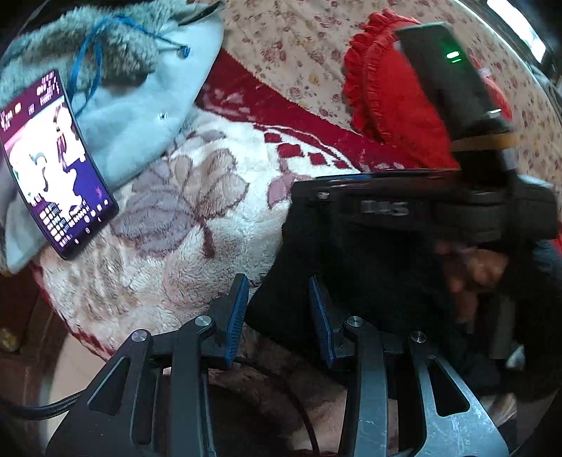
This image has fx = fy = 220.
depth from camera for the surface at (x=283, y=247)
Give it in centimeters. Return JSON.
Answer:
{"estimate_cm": 14.7}
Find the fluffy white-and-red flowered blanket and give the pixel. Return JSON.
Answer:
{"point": [196, 225]}
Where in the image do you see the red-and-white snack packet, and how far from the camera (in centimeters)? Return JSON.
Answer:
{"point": null, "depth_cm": null}
